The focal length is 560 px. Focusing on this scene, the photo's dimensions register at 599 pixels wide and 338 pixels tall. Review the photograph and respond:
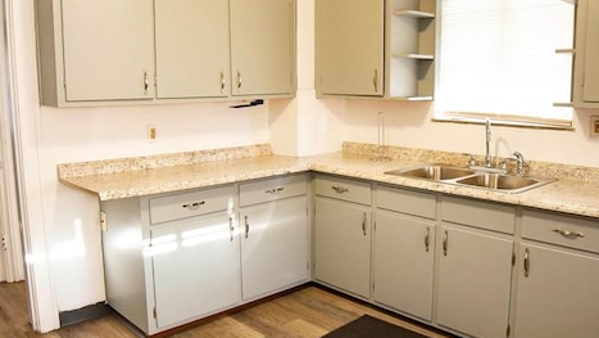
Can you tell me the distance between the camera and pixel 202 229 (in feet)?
10.9

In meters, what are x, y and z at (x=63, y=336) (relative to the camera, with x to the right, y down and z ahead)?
(-1.39, 0.98, 3.33)

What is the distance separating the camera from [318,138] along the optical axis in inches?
167

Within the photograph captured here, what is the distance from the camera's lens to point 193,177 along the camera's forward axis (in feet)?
10.9

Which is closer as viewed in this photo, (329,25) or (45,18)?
(45,18)

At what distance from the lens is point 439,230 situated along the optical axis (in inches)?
124

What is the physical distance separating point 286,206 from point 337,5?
1.47 meters

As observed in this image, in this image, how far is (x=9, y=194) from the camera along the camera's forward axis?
4022 millimetres

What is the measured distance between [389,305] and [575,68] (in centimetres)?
176

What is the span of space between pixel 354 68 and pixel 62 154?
198cm

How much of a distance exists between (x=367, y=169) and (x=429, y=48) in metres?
0.96

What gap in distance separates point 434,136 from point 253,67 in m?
1.34

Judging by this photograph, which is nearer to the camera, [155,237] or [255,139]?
[155,237]

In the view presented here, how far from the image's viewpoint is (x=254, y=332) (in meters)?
3.35

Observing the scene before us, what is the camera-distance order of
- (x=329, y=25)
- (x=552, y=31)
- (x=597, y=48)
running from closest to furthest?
(x=597, y=48)
(x=552, y=31)
(x=329, y=25)

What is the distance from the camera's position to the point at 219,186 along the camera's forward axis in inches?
133

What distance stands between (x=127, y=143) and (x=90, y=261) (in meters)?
0.78

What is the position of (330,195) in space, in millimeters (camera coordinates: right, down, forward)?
(211, 183, 3783)

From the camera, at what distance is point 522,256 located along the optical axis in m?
2.79

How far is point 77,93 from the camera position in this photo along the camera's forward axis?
308cm

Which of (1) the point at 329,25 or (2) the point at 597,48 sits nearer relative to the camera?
(2) the point at 597,48

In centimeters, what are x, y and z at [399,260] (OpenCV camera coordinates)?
(61, 56, 340)

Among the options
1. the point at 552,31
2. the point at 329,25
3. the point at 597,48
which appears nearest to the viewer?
the point at 597,48
